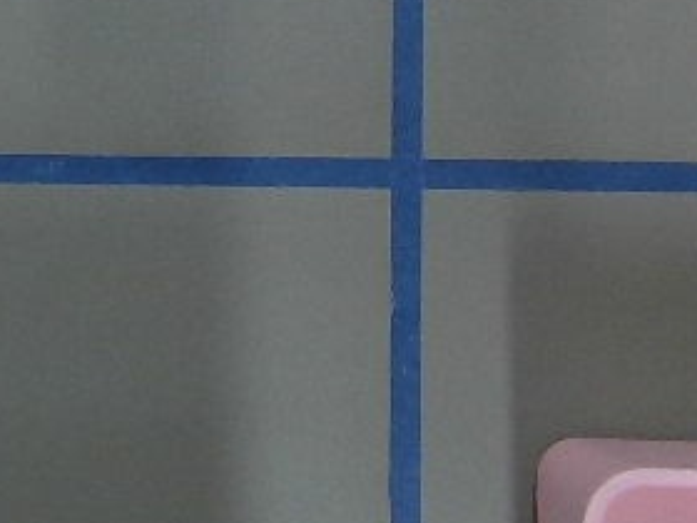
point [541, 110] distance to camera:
39cm
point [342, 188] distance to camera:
39cm
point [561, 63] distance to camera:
39cm
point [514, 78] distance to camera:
39cm
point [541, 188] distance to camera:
39cm
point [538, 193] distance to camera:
39cm
